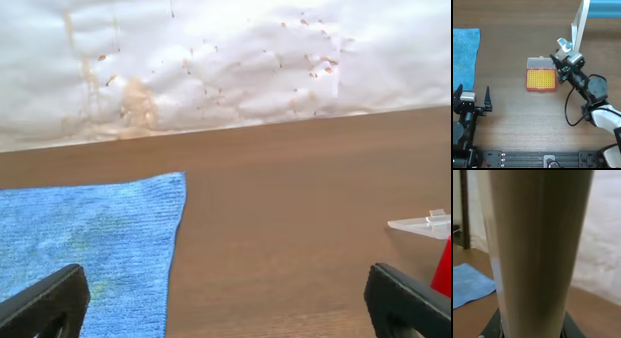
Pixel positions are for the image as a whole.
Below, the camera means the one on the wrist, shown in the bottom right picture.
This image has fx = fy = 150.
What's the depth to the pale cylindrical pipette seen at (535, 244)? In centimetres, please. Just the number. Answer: 4.7
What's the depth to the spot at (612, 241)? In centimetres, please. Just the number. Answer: 45.5
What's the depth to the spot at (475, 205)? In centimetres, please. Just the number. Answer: 88.2
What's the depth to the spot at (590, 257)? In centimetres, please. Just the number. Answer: 50.2
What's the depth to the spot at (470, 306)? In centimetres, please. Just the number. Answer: 43.5
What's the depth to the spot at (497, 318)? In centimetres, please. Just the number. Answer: 7.2
